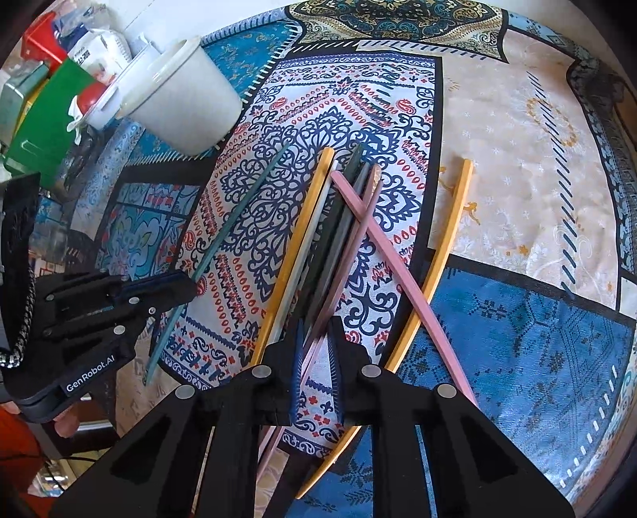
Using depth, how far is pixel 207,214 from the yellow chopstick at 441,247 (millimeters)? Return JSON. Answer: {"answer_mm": 165}
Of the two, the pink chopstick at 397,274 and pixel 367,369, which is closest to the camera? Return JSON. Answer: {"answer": "pixel 367,369"}
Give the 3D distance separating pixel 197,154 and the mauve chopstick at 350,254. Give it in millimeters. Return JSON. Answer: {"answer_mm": 179}
